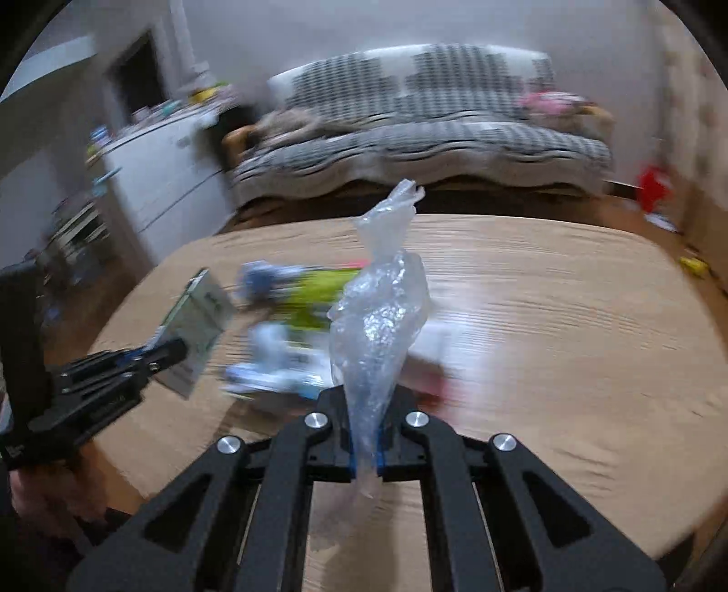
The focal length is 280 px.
Query: What's the range from the camera to the white cabinet at 159,182? In m, please.
Result: 1.076 m
Query: Estimate how far the surface at 177,239 lies from the white cabinet at 159,182 in the physical scene. In m, please.
Result: 0.338 m
Query: which one is more distant the surface at 210,392 or the surface at 574,430
Result: the surface at 210,392
Query: depth check: the surface at 221,308 vs the surface at 376,340, which is farther
Result: the surface at 221,308
